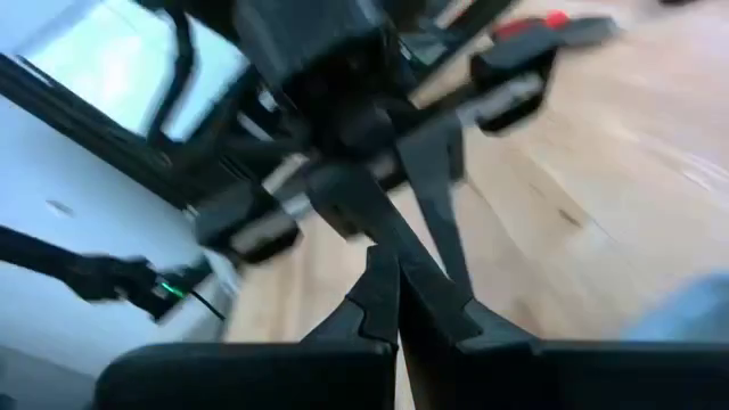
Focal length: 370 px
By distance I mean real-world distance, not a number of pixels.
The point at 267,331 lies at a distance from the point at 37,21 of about two hundred fifty-one centimetres.
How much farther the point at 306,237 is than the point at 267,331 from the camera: seven centimetres.
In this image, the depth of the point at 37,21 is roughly one hundred ninety-four centimetres.
